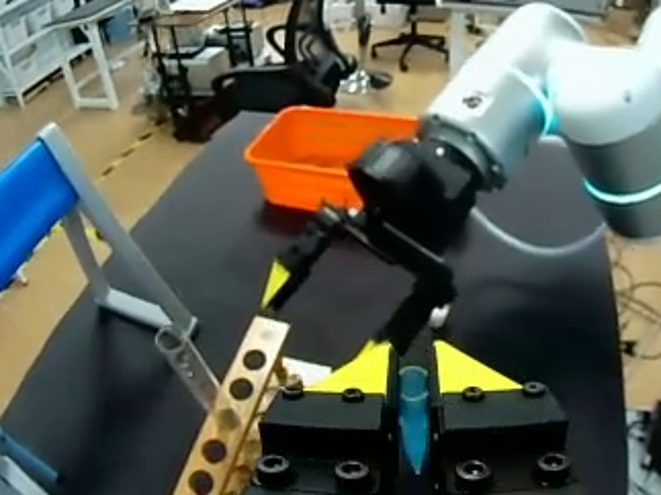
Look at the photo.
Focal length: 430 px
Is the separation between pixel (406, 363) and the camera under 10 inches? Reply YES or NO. NO
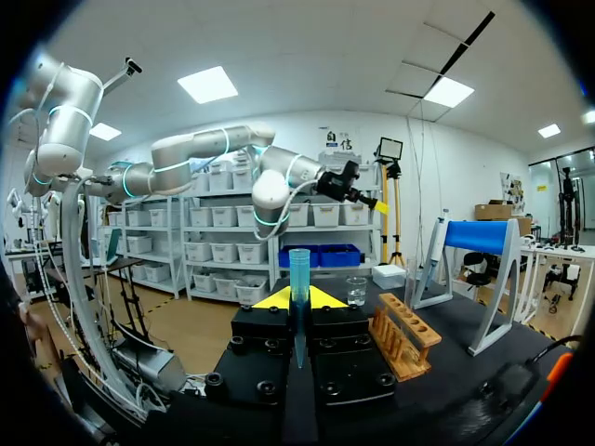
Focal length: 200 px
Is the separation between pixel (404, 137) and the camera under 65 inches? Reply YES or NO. NO
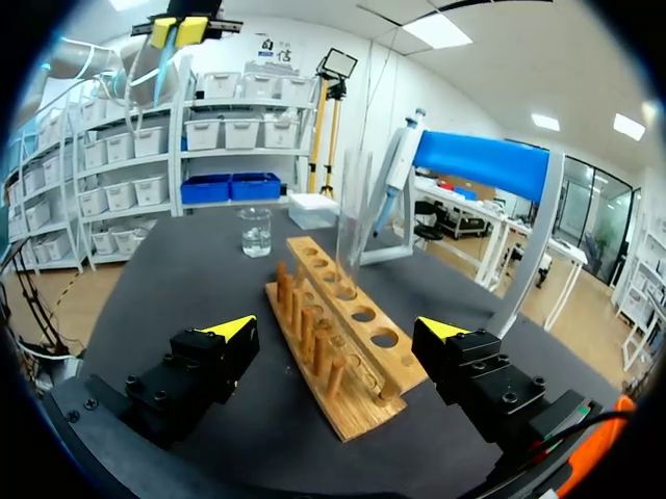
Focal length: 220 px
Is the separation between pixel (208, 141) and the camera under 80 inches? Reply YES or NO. YES
